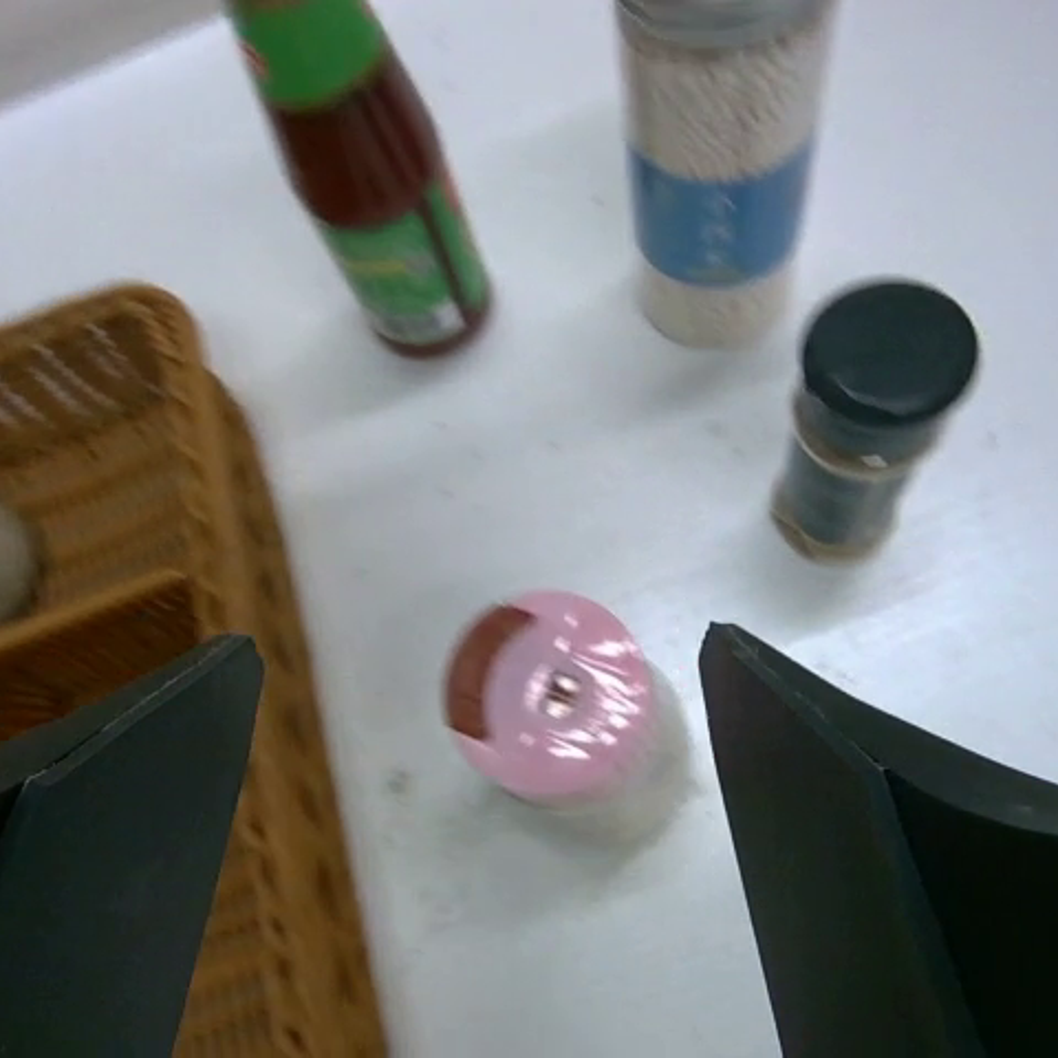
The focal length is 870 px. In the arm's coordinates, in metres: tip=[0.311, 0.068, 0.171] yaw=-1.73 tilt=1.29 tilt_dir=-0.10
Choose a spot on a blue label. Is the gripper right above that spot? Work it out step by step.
Blue label: at (706, 232)
Going straight down, the gripper lands at: (533, 708)
Gap right in the image ≈ 0.053 m
Gap up in the image ≈ 0.154 m
Image right, in the arm's axes = (cos(yaw), sin(yaw)) = (cos(-1.73), sin(-1.73)) = (-0.159, -0.987)
Image up, in the arm's axes = (-sin(yaw), cos(yaw)) = (0.987, -0.159)
Move = gap right × image right + gap up × image up = 0.053 × (-0.159, -0.987) + 0.154 × (0.987, -0.159) = (0.144, -0.077) m
Target = tip + move = (0.311, 0.068) + (0.144, -0.077) = (0.455, -0.009) m
Distance to move = √(0.144² + (-0.077)²) = 0.163 m
Lined up (within 0.02 m)? 0.163 ≥ 0.02, so no
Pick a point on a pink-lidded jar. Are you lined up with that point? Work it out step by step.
Pink-lidded jar: at (558, 710)
Going straight down, the gripper lands at: (533, 708)
Gap right in the image ≈ 0.006 m
Gap up in the image ≈ -0.001 m
Image right, in the arm's axes = (cos(yaw), sin(yaw)) = (cos(-1.73), sin(-1.73)) = (-0.159, -0.987)
Image up, in the arm's axes = (-sin(yaw), cos(yaw)) = (0.987, -0.159)
Move = gap right × image right + gap up × image up = 0.006 × (-0.159, -0.987) + (-0.001) × (0.987, -0.159) = (-0.002, -0.006) m
Target = tip + move = (0.311, 0.068) + (-0.002, -0.006) = (0.309, 0.062) m
Distance to move = √((-0.002)² + (-0.006)²) = 0.006 m
Lined up (within 0.02 m)? 0.006 < 0.02, so yes
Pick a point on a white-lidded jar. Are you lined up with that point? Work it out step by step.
White-lidded jar: at (726, 76)
Going straight down, the gripper lands at: (533, 708)
Gap right in the image ≈ 0.060 m
Gap up in the image ≈ 0.152 m
Image right, in the arm's axes = (cos(yaw), sin(yaw)) = (cos(-1.73), sin(-1.73)) = (-0.159, -0.987)
Image up, in the arm's axes = (-sin(yaw), cos(yaw)) = (0.987, -0.159)
Move = gap right × image right + gap up × image up = 0.060 × (-0.159, -0.987) + 0.152 × (0.987, -0.159) = (0.140, -0.083) m
Target = tip + move = (0.311, 0.068) + (0.140, -0.083) = (0.451, -0.015) m
Distance to move = √(0.140² + (-0.083)²) = 0.163 m
Lined up (within 0.02 m)? 0.163 ≥ 0.02, so no
